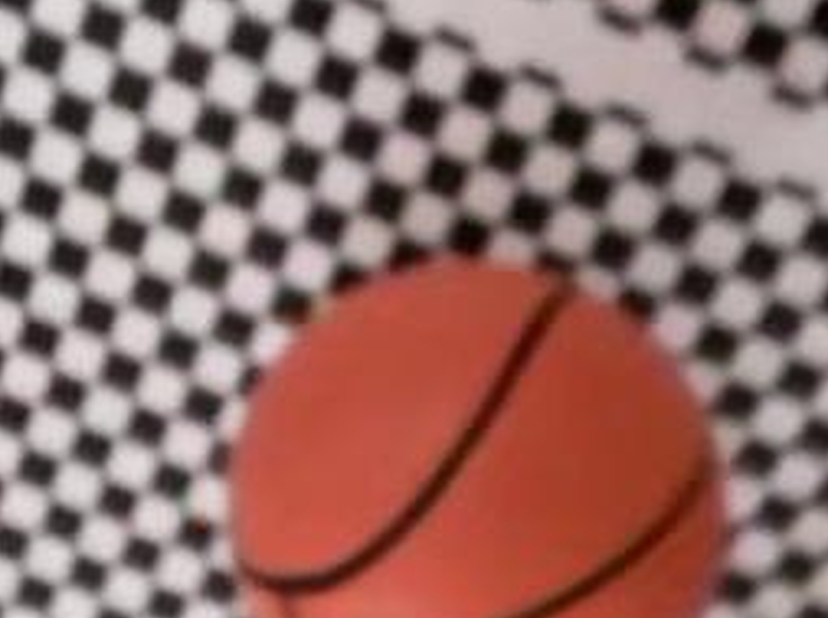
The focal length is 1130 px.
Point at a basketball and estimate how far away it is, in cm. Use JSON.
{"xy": [476, 508], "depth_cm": 11.4}
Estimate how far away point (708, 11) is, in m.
0.158
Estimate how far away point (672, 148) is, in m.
0.163
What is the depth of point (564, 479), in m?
0.115
